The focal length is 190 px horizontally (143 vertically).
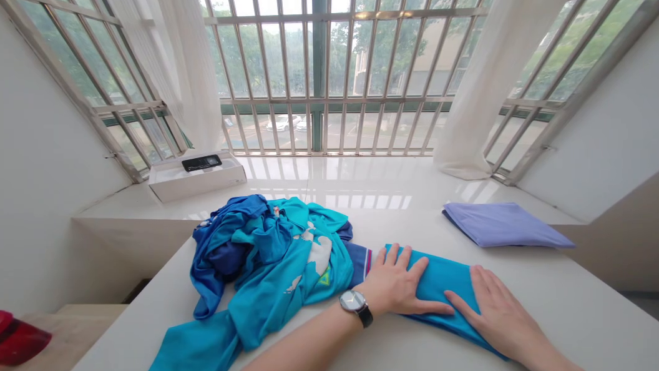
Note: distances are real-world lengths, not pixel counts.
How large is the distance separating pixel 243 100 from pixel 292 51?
405 mm

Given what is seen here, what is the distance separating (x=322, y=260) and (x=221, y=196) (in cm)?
68.1

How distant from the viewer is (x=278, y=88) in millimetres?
951

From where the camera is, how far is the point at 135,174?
883 millimetres

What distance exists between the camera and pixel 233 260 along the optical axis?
0.38m

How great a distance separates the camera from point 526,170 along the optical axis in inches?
34.18

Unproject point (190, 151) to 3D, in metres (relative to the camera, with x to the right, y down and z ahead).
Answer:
(-0.875, -0.283, 1.115)

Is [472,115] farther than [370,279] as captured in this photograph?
Yes

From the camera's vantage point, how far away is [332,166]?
4.268 ft

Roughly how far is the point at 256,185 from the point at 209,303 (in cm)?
123.6

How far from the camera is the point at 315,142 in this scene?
1.19 m

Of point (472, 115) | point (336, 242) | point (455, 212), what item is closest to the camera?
point (336, 242)

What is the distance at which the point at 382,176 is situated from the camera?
4.532 ft

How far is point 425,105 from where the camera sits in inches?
40.40

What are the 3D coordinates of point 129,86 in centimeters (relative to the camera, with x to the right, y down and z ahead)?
(-90.5, -58.8, 74.7)

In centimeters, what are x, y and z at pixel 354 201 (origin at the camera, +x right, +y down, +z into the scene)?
(18.8, 16.0, 156.4)

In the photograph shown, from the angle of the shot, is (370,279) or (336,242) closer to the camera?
(370,279)

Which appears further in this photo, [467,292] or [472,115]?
[472,115]

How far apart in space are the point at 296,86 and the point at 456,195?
4.301 ft

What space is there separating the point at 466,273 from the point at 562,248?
29.4 centimetres

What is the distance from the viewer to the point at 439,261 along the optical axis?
45.2cm

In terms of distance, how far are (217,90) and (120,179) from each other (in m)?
0.72

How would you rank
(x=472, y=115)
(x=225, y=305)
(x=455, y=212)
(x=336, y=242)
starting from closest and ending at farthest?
(x=225, y=305)
(x=336, y=242)
(x=455, y=212)
(x=472, y=115)
